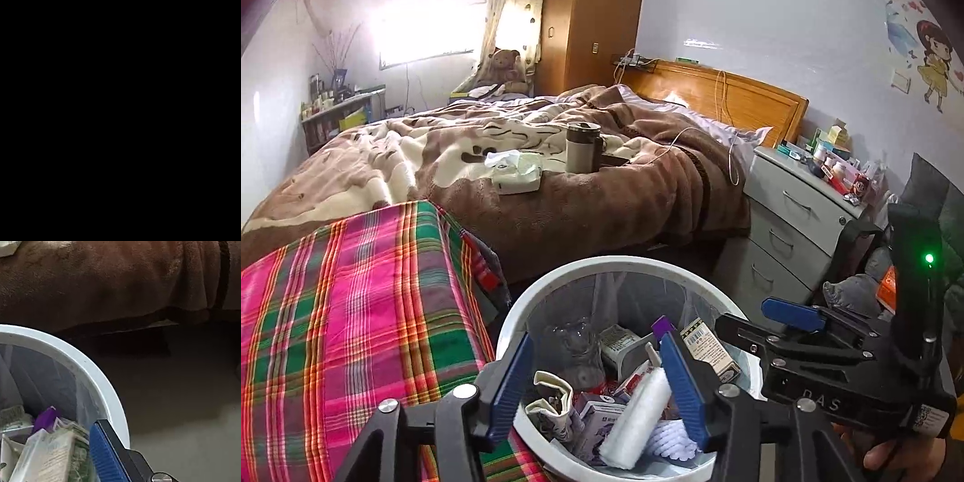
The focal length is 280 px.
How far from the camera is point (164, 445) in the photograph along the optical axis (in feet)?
2.363

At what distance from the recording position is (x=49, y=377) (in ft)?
0.807

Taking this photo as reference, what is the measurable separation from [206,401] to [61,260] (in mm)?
589

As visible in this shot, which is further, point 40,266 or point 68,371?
point 40,266

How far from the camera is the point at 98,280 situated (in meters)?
0.523

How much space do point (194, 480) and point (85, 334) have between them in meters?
0.456

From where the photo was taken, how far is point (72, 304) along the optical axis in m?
0.529

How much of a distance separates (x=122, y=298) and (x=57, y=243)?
0.169m

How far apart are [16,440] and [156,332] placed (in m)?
0.831

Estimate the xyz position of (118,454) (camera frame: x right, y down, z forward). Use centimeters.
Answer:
(0.1, 3.1, 9.3)

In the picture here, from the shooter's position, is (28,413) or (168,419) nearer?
(28,413)

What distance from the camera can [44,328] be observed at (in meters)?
0.533

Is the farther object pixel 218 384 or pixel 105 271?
pixel 218 384

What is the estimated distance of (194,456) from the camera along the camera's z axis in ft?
2.319

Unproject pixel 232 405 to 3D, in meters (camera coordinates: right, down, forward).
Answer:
(0.365, 0.133, 0.831)

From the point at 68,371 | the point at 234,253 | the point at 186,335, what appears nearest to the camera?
the point at 68,371

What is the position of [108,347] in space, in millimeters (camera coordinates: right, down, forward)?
(-42, -46, 937)

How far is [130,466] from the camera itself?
0.088m

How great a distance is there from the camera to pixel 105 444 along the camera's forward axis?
10.0cm

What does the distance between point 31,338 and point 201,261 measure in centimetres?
49.5

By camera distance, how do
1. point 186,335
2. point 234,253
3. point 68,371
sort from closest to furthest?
point 68,371
point 234,253
point 186,335

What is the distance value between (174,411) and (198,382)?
14.3 cm

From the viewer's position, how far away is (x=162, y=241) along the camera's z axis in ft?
1.832
